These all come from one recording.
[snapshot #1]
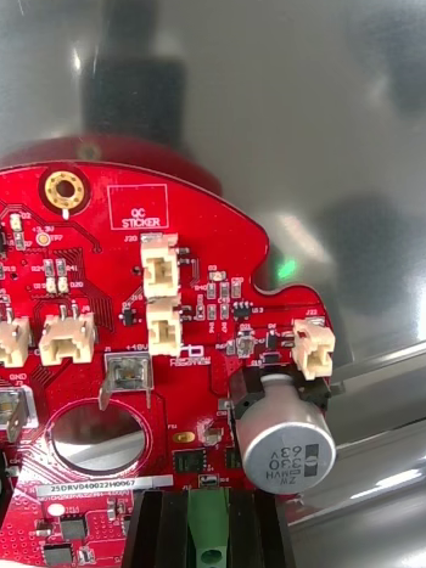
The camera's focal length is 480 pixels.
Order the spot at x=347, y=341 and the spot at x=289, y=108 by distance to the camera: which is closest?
the spot at x=289, y=108
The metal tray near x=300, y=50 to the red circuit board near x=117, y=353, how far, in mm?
72 mm
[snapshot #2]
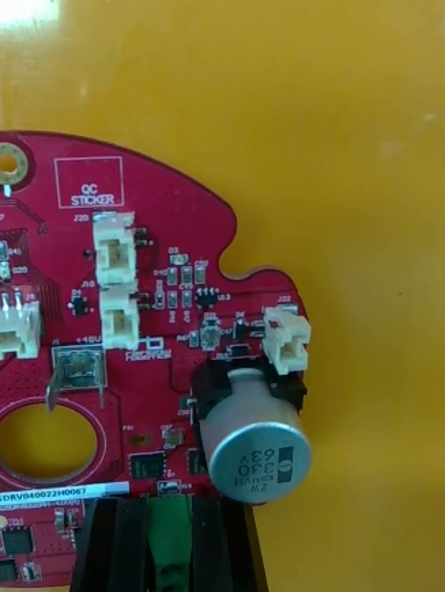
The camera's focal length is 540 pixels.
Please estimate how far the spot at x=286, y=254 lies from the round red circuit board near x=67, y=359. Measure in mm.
42 mm
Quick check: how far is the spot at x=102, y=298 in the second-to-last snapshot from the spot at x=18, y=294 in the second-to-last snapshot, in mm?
16 mm
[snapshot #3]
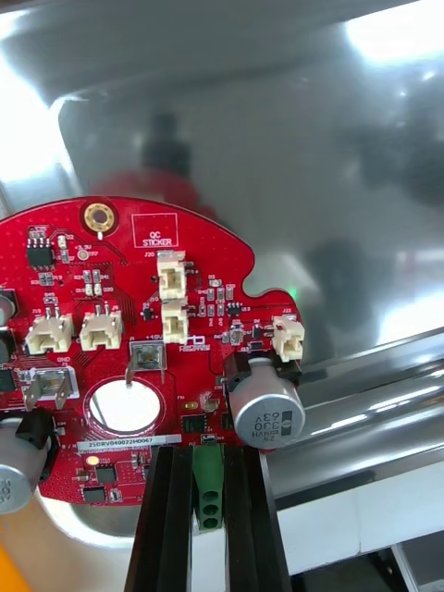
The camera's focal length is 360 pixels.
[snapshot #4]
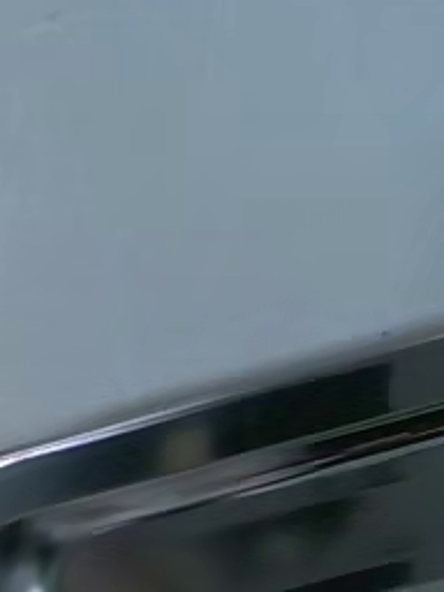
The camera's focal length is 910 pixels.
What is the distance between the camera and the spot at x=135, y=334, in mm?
182 mm
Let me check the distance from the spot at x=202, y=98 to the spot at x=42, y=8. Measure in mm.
34 mm
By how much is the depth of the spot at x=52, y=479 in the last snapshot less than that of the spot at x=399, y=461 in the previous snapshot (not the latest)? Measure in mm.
26 mm
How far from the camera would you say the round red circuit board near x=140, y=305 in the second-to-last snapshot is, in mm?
95 mm
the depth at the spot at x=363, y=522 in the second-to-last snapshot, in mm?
238 mm
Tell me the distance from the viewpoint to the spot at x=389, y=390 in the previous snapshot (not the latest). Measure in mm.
199 mm
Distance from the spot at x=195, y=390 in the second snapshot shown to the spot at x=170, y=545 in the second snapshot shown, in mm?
30 mm
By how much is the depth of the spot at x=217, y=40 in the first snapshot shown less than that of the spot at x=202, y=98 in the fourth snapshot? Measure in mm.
84 mm
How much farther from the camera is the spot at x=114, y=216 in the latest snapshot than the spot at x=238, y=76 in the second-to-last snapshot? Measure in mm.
41 mm
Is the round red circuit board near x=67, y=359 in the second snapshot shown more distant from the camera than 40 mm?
yes
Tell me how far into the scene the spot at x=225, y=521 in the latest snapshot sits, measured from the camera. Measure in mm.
186 mm
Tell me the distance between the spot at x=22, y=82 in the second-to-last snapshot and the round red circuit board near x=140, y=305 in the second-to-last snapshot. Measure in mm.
99 mm
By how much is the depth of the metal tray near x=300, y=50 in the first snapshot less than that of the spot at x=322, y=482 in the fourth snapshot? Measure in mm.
91 mm
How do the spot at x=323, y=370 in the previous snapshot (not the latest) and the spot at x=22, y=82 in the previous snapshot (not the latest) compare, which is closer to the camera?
the spot at x=22, y=82 in the previous snapshot (not the latest)
